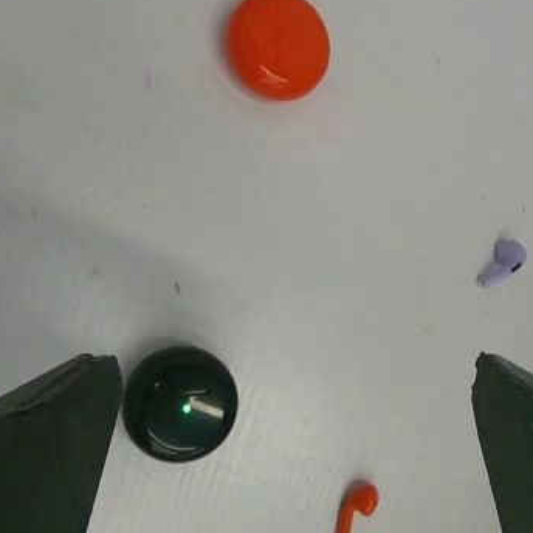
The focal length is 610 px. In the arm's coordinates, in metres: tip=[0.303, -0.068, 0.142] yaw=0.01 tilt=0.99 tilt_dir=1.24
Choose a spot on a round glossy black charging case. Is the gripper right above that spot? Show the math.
Round glossy black charging case: at (180, 403)
Going straight down, the gripper lands at: (166, 343)
Error right in the image ≈ 0.004 m
Error up in the image ≈ -0.024 m
Image right, in the arm's axes = (cos(yaw), sin(yaw)) = (cos(0.01), sin(0.01)) = (1.000, 0.010)
Image up, in the arm's axes = (-sin(yaw), cos(yaw)) = (-0.010, 1.000)
Move = error right × image right + error up × image up = 0.004 × (1.000, 0.010) + (-0.024) × (-0.010, 1.000) = (0.004, -0.024) m
New position = tip + move = (0.303, -0.068) + (0.004, -0.024) = (0.307, -0.092) m
Distance to move = √(0.004² + (-0.024)²) = 0.024 m
Lined up (within 0.02 m)? 0.024 ≥ 0.02, so no
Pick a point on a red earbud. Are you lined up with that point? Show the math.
Red earbud: at (355, 508)
Going straight down, the gripper lands at: (166, 343)
Error right in the image ≈ 0.096 m
Error up in the image ≈ -0.083 m
Image right, in the arm's axes = (cos(yaw), sin(yaw)) = (cos(0.01), sin(0.01)) = (1.000, 0.010)
Image up, in the arm's axes = (-sin(yaw), cos(yaw)) = (-0.010, 1.000)
Move = error right × image right + error up × image up = 0.096 × (1.000, 0.010) + (-0.083) × (-0.010, 1.000) = (0.097, -0.082) m
New position = tip + move = (0.303, -0.068) + (0.097, -0.082) = (0.400, -0.150) m
Distance to move = √(0.097² + (-0.082)²) = 0.127 m
Lined up (within 0.02 m)? 0.127 ≥ 0.02, so no
